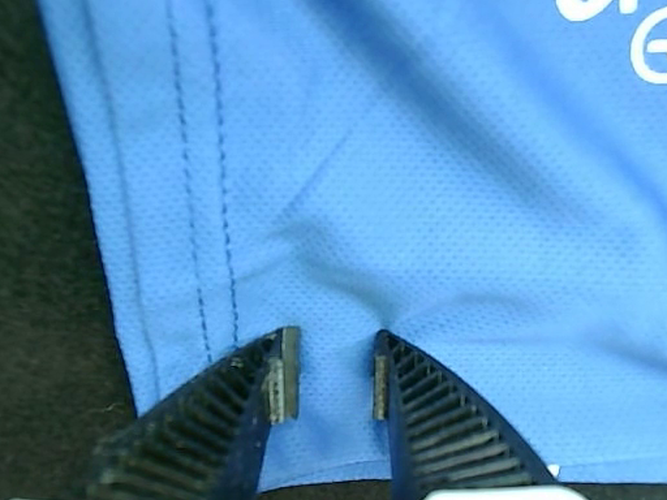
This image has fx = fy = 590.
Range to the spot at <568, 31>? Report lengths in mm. approx. 120mm
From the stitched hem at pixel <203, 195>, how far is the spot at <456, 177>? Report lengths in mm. approx. 53mm
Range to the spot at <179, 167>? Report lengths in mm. approx. 120mm
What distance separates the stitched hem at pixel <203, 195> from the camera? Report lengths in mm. approx. 122mm
